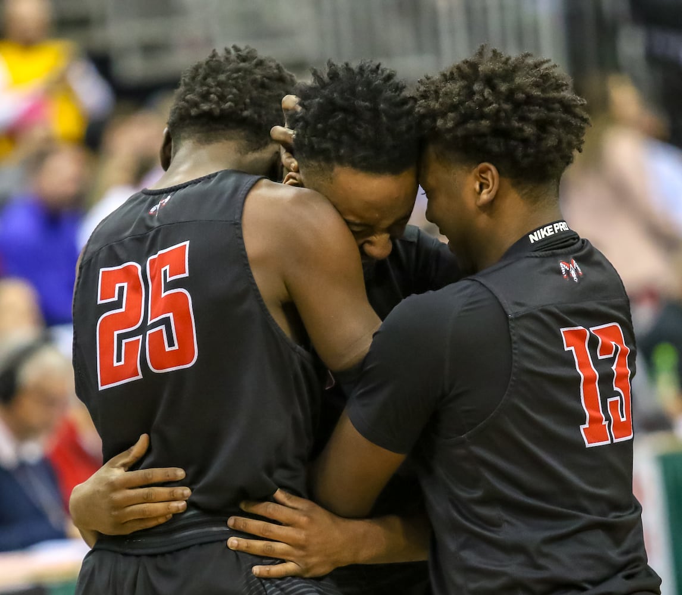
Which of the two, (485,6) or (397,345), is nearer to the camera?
(397,345)

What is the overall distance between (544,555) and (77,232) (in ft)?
31.9

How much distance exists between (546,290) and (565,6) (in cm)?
1236

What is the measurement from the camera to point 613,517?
4711 millimetres

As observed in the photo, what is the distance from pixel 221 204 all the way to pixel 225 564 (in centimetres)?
85

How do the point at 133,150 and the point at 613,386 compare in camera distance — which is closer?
the point at 613,386

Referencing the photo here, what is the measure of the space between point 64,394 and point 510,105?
253 inches

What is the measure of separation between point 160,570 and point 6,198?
9620 mm

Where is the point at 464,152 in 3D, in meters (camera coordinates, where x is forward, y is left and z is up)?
(4.82, -0.29, 0.34)

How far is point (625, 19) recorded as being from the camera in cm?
1723

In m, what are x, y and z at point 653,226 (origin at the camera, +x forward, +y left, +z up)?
(16.19, -2.48, 0.56)

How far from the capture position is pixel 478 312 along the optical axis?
15.0 feet

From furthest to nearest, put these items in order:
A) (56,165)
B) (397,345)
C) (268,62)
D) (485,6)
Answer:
1. (485,6)
2. (56,165)
3. (268,62)
4. (397,345)

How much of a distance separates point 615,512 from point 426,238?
133 cm

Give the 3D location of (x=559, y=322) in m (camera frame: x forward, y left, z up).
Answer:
(4.67, -0.50, -0.06)

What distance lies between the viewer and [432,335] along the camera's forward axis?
4559 millimetres

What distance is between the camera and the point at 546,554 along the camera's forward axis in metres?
4.52

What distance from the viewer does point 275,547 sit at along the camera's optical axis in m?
4.73

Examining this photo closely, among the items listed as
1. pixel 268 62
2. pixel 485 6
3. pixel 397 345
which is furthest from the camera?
pixel 485 6

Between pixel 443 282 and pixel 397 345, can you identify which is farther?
pixel 443 282

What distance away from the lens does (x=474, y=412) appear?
4.59m

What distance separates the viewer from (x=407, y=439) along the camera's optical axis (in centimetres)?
472

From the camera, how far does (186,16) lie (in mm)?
17953
